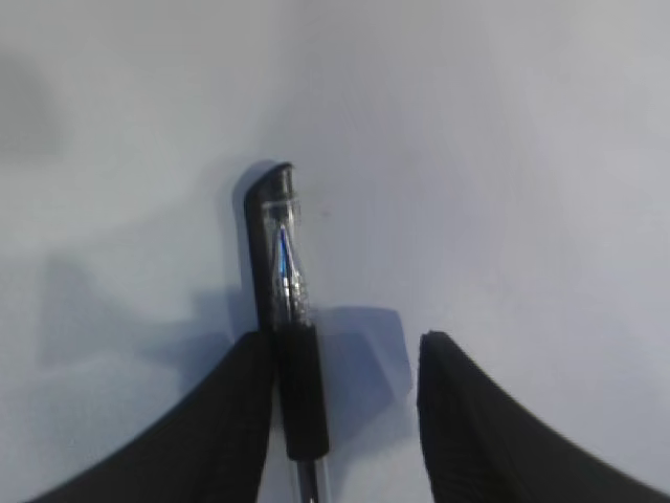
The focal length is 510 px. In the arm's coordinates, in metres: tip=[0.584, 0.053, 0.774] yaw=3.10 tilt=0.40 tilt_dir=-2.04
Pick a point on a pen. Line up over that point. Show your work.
Pen: at (288, 315)
Where the gripper would land: (343, 366)
Offset right in the picture ≈ -0.014 m
Offset up in the picture ≈ 0.013 m
Picture right, in the arm's axes = (cos(yaw), sin(yaw)) = (cos(3.10), sin(3.10)) = (-0.999, 0.042)
Picture up, in the arm's axes = (-sin(yaw), cos(yaw)) = (-0.042, -0.999)
Move = offset right × picture right + offset up × picture up = -0.014 × (-0.999, 0.042) + 0.013 × (-0.042, -0.999) = (0.013, -0.014) m
Target = tip + move = (0.584, 0.053) + (0.013, -0.014) = (0.597, 0.039) m
Distance to move = √(0.013² + (-0.014)²) = 0.019 m
Lined up to begin with (within 0.02 m)? 0.019 < 0.02, so yes
